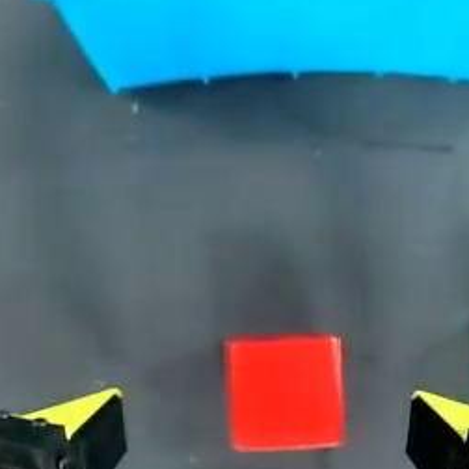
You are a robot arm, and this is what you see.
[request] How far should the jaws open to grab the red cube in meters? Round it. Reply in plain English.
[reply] I'd put it at 0.03 m.
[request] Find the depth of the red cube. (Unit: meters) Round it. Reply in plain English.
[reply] Maybe 0.10 m.
